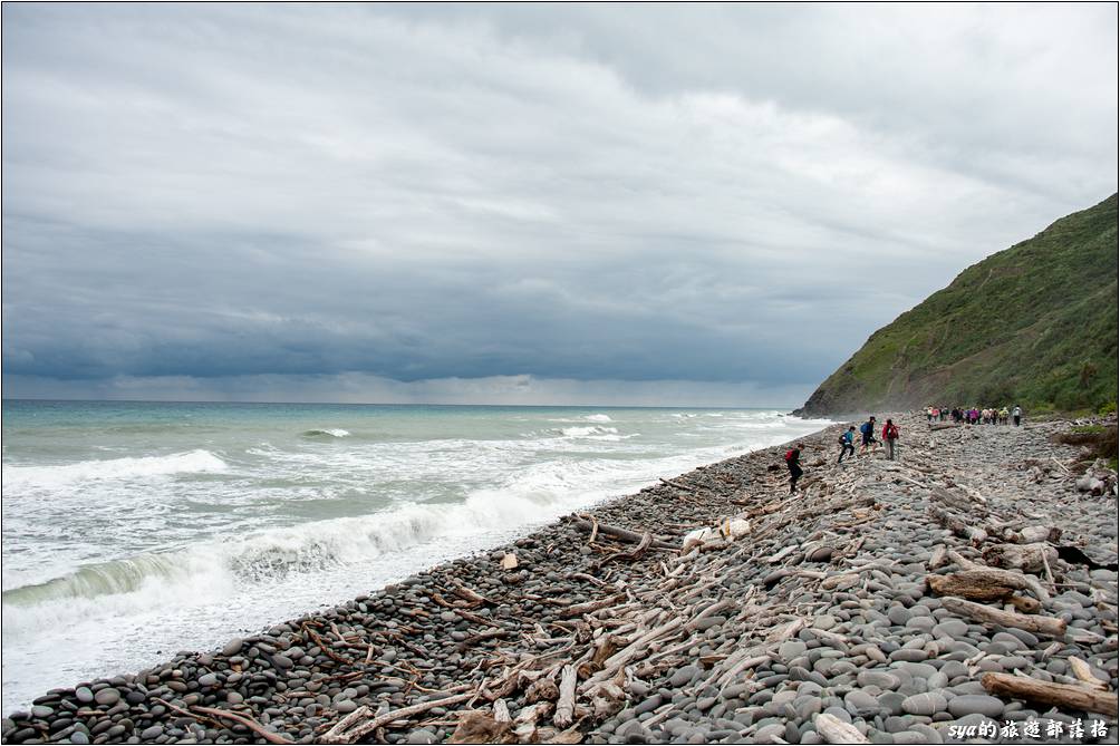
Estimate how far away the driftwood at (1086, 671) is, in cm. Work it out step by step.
Opposite edges: (1070, 656), (1104, 690)
Real size ~ 33.3 cm
Size in pixels = sqrt((1104 - 1070)**2 + (690 - 656)**2) = 48 px
Focal length ~ 700 px
Depth = focal length * real size / size in pixels = 700 * 33.3 / 48 = 485.6 cm
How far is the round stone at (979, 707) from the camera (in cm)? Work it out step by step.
Opposite edges: (948, 705), (1004, 706)
Real size ~ 36.0 cm
Size in pixels = sqrt((1004 - 948)**2 + (706 - 705)**2) = 56 px
Depth = focal length * real size / size in pixels = 700 * 36.0 / 56 = 450.0 cm
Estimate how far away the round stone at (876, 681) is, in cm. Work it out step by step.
Opposite edges: (856, 676), (900, 681)
Real size ~ 30.9 cm
Size in pixels = sqrt((900 - 856)**2 + (681 - 676)**2) = 44 px
Depth = focal length * real size / size in pixels = 700 * 30.9 / 44 = 491.6 cm
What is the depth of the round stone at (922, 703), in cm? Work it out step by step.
Opposite edges: (901, 707), (948, 701)
Real size ~ 30.0 cm
Size in pixels = sqrt((948 - 901)**2 + (707 - 701)**2) = 47 px
Depth = focal length * real size / size in pixels = 700 * 30.0 / 47 = 446.8 cm
